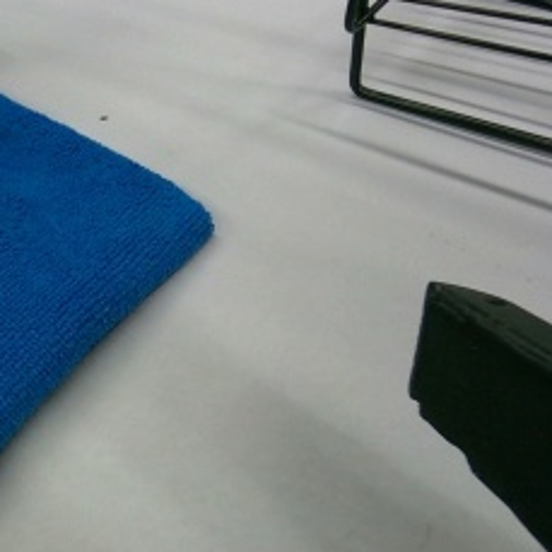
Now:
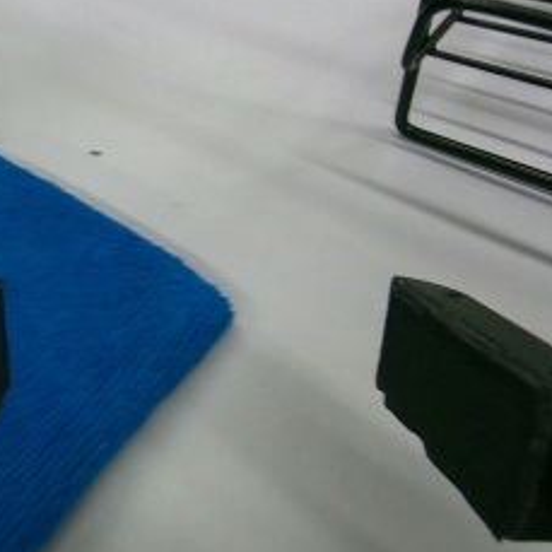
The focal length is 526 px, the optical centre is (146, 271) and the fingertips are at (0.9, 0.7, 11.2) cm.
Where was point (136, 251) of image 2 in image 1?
[136, 174]
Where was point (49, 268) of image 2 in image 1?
[66, 195]
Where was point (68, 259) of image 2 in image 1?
[80, 181]
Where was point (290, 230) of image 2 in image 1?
[263, 167]
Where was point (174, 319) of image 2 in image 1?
[166, 224]
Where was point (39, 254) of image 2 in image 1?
[55, 180]
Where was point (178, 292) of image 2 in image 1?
[170, 205]
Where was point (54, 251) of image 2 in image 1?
[68, 177]
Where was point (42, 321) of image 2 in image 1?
[59, 224]
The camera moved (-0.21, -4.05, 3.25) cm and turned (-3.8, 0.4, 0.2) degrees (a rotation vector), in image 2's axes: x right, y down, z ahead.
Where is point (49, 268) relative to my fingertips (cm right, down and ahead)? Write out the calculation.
In image 1: (66, 195)
Lens distortion: small
Corrected for the turn = (66, 195) rotated by (3.8, -0.4, -0.2) degrees = (61, 159)
Parallax in y = 159 - 268 = -109 px
Pixels from centre = 159 - 271 = -112 px
Depth = (focal length * move down - pixels from centre * move ahead) / parallax = (526 * (-4.05) - (-112) * 3.25) / (-109) = (-2130.3 - (-364)) / (-109) = -1766.3 / (-109) = 16.2 cm
Right of the camera = (x - centre x) * depth / focal length = (49 - 146) * 16.2 / 526 = -3.0 cm
Down from the camera = (y - centre y) * depth / focal length = (268 - 271) * 16.2 / 526 = -0.1 cm
Offset = (right, down, depth) - fingertips = (-3.0, -0.1, 16.2) - (0.9, 0.7, 11.2) = (-3.9, -0.8, 5.0) cm
Would closing now pinch that exact spot? no
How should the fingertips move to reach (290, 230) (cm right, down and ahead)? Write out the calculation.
In image 1: (263, 167)
Lens distortion: small
Corrected for the turn = (263, 167) rotated by (3.8, -0.4, -0.2) degrees = (261, 130)
Parallax in y = 130 - 230 = -100 px
Pixels from centre = 130 - 271 = -141 px
Depth = (focal length * move down - pixels from centre * move ahead) / parallax = (526 * (-4.05) - (-141) * 3.25) / (-100) = (-2130.3 - (-458.25)) / (-100) = -1672.05 / (-100) = 16.7 cm
Right of the camera = (x - centre x) * depth / focal length = (290 - 146) * 16.7 / 526 = 4.6 cm
Down from the camera = (y - centre y) * depth / focal length = (230 - 271) * 16.7 / 526 = -1.3 cm
Offset = (right, down, depth) - fingertips = (4.6, -1.3, 16.7) - (0.9, 0.7, 11.2) = (3.7, -2.0, 5.5) cm
Would closing now pinch that exact spot? no
